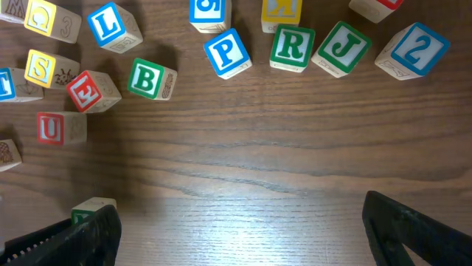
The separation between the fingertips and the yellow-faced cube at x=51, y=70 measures 23.4 cm.
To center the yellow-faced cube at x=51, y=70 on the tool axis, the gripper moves 17.3 cm to the left and 3.1 cm up.
